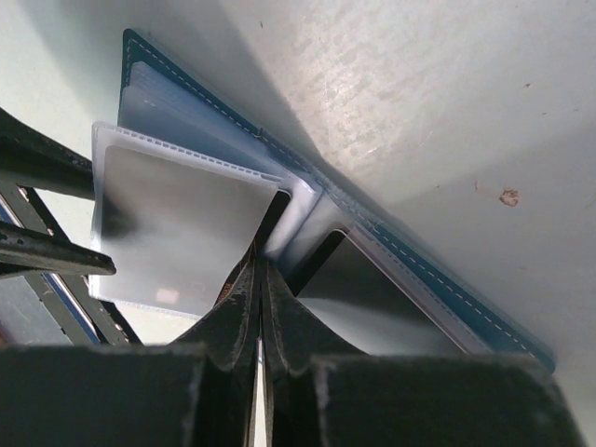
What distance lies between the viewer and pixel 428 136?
9.7cm

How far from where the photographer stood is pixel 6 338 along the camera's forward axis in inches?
21.68

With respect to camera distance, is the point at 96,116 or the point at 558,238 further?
the point at 96,116

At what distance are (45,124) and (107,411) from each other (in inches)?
8.31

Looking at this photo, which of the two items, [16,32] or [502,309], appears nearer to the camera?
[502,309]

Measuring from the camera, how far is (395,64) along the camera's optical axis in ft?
0.30

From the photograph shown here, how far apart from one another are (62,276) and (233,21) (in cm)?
25.6

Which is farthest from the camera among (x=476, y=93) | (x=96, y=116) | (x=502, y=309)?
(x=96, y=116)

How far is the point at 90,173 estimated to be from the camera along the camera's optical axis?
0.406ft

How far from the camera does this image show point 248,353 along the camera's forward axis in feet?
0.24

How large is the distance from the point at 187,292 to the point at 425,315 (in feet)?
0.29

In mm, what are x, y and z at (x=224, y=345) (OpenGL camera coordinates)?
(-14, -23, -76)

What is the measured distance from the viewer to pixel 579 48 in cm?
7.5

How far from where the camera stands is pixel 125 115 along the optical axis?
117 millimetres

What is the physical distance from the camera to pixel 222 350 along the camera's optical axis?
0.07m

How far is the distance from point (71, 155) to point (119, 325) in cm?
18.9

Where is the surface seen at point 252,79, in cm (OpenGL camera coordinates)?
(-1.3, 4.1, -11.4)

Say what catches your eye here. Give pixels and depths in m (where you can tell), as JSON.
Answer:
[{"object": "clear sleeve page", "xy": [175, 224]}, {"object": "dark credit card", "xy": [274, 219], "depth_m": 0.124}]
